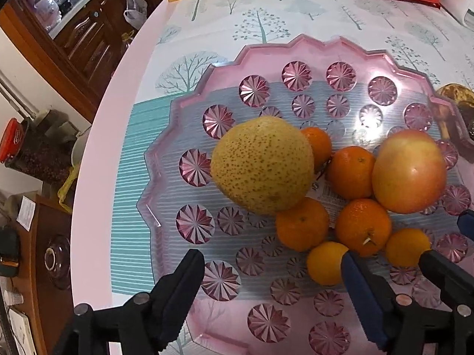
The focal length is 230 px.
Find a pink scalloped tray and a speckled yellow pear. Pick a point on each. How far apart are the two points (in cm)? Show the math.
Pink scalloped tray: at (231, 66), depth ≈ 17.0 cm
Speckled yellow pear: at (262, 164), depth ≈ 11.8 cm
Gap across the image ≈ 9.8 cm
Depth gap = 17.0 − 11.8 = 5.2 cm
Straight-line distance = √(gap across the image² + depth gap²) = √(9.8² + 5.2²) = 11.1 cm
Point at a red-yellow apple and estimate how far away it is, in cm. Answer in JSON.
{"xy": [409, 170], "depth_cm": 12.9}
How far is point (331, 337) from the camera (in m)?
0.128
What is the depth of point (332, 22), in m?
0.285
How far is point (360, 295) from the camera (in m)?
0.086
